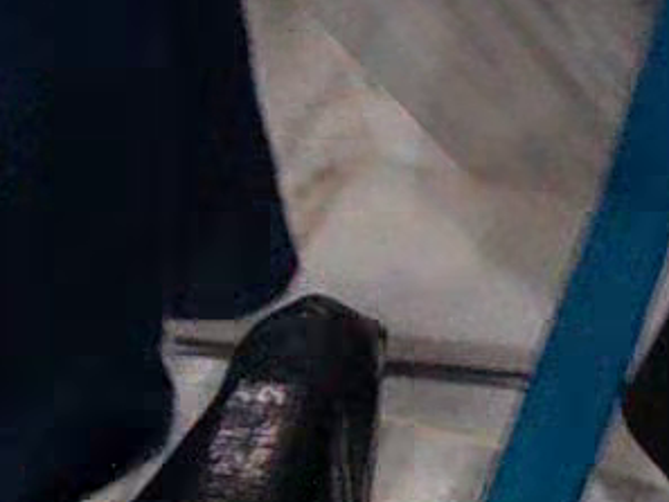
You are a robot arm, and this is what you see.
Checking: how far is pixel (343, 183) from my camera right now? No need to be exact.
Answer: approx. 936 mm
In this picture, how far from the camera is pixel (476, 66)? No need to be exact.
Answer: approx. 1004 mm
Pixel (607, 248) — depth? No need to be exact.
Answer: approx. 77 mm
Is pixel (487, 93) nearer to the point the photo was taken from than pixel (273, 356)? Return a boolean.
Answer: false
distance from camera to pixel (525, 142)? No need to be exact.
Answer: approx. 944 mm
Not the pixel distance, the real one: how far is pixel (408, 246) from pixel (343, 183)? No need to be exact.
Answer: approx. 100 mm
